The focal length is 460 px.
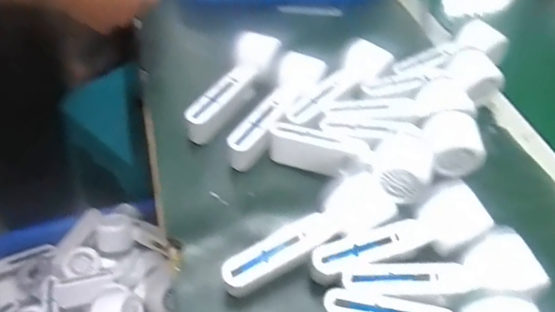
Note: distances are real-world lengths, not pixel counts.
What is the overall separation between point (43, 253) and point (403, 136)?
0.603 m

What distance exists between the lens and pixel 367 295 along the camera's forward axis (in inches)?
14.50

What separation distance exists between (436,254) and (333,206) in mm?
99

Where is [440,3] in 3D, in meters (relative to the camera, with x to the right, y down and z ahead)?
(0.268, -0.251, 0.753)

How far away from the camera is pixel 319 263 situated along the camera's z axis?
379 mm

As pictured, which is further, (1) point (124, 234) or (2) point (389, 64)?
(1) point (124, 234)

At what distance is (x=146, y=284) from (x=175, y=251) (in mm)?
277

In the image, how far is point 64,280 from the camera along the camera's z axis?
2.222 feet

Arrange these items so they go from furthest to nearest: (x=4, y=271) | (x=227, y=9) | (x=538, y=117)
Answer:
(x=538, y=117) → (x=4, y=271) → (x=227, y=9)

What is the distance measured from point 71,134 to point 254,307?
64.4 centimetres

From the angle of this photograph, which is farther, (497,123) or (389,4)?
(389,4)

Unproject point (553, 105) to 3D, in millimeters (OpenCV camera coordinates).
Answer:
(492, -90, 815)

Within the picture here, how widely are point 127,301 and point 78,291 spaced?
12.3 centimetres

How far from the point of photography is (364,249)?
39.1 cm

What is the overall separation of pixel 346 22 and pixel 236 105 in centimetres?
25.1

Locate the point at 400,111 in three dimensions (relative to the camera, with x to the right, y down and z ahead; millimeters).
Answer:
(135, -49, 501)

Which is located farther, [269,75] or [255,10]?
[255,10]

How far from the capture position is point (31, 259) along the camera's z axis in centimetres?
74.1

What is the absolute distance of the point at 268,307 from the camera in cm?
39.8

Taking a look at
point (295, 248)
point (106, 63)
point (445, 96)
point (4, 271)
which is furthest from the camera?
point (106, 63)

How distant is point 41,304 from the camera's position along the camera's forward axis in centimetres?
67.7

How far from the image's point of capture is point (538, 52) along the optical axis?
792 millimetres

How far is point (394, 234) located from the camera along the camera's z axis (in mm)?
397
